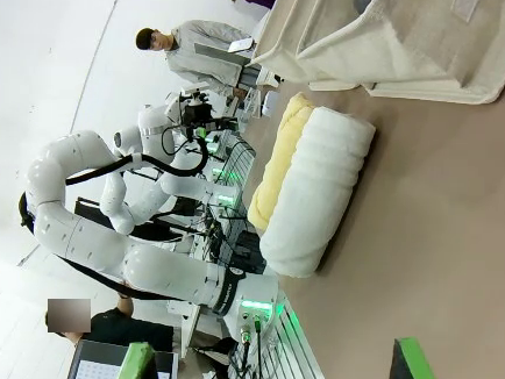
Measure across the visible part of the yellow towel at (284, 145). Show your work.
True size ≈ 21.5 cm
Opposite edges: (254, 224), (304, 96)
Size in pixels = √((304 − 254)² + (224 − 96)²) = 137 px
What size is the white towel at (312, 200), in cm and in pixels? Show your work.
True size ≈ 20.5 cm
Opposite edges: (284, 275), (345, 115)
Size in pixels = √((345 − 284)² + (275 − 115)²) = 171 px
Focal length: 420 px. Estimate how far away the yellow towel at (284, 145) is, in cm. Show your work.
Distance = focal length × true size / size in pixels = 420 × 21.5 / 137 = 65.9 cm
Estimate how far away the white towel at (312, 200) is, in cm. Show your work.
Distance = focal length × true size / size in pixels = 420 × 20.5 / 171 = 50.4 cm
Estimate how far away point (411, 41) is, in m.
0.28
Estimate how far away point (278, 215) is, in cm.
51.3
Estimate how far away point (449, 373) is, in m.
0.28
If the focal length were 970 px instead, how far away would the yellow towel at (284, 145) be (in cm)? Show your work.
Distance = focal length × true size / size in pixels = 970 × 21.5 / 137 = 152.2 cm
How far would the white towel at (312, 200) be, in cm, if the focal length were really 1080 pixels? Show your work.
Distance = focal length × true size / size in pixels = 1080 × 20.5 / 171 = 129.5 cm
